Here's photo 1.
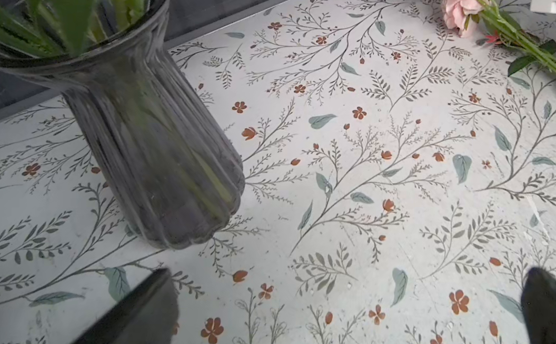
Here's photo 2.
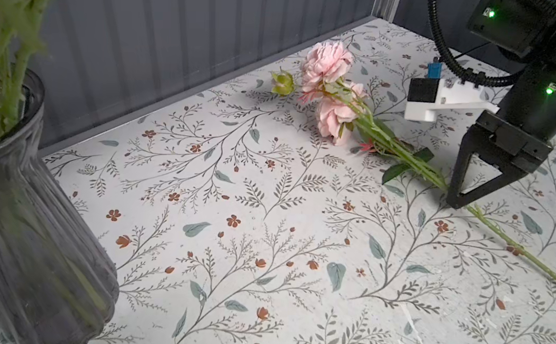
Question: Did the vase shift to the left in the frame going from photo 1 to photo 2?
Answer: yes

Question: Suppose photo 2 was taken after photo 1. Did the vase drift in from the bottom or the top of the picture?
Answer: the top

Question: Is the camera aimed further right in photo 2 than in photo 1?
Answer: yes

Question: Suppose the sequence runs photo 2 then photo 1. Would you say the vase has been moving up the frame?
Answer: yes

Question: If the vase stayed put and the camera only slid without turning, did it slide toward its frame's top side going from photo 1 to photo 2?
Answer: yes

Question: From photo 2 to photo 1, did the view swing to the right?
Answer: no

